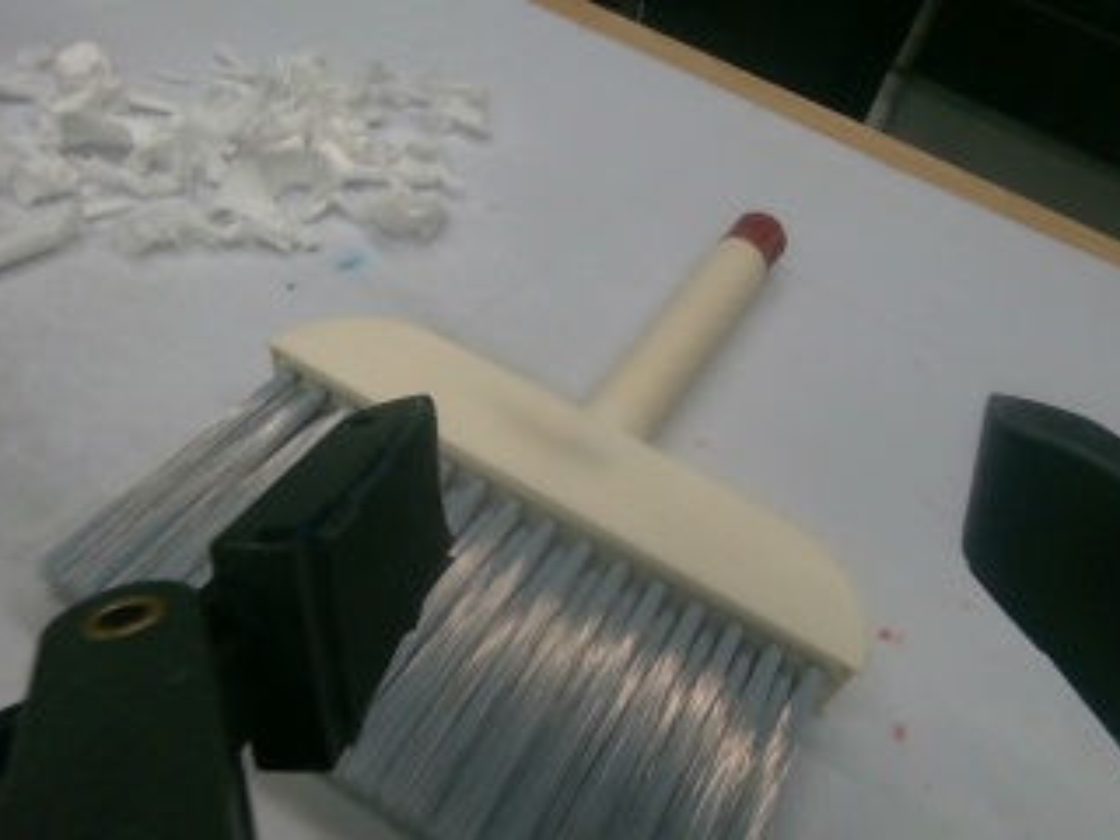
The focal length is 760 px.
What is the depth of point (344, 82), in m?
0.34
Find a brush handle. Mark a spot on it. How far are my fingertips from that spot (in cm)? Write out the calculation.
Where the fingertips would meet: at (706, 464), depth ≈ 11.2 cm
Brush handle: at (635, 397), depth ≈ 22.7 cm
Forward = object depth − fingertip depth = 22.7 − 11.2 = 11.5 cm
Right of the fingertips ≈ -1.2 cm
Down from the fingertips ≈ -1.3 cm
Distance = √(forward² + right² + down²) = √(11.5² + (-1.2)² + (-1.3)²) = 11.6 cm
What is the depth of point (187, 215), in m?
0.25
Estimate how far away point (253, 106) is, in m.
0.30
